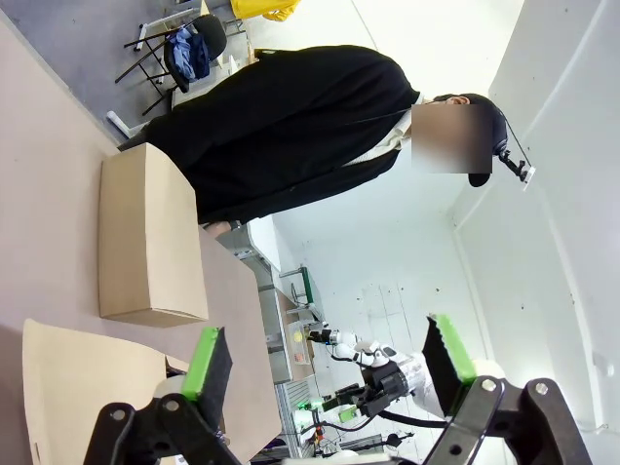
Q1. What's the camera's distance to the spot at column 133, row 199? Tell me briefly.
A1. 0.4 meters from the camera.

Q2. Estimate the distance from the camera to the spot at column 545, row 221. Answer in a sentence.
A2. I'd estimate 2.0 meters.

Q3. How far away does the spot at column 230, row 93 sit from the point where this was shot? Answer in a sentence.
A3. The camera is 0.7 meters from the spot at column 230, row 93.

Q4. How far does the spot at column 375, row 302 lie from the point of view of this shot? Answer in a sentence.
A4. I'd estimate 3.4 meters.

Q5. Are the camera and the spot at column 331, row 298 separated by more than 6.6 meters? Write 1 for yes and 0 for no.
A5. 0

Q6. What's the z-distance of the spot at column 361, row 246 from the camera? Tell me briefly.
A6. About 3.7 meters from the camera.

